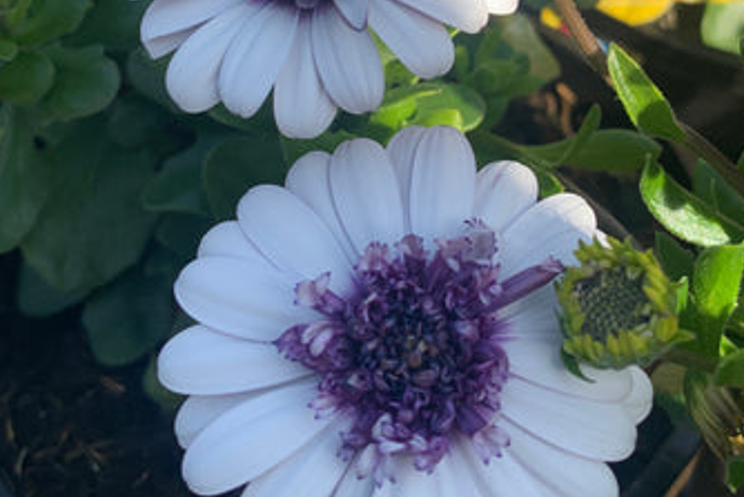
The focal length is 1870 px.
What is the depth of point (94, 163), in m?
0.321
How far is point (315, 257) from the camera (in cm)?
22.9
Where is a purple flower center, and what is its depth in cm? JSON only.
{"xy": [413, 346], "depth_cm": 22.0}
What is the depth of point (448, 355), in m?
0.222
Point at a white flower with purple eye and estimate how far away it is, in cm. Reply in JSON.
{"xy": [395, 379], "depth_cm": 21.9}
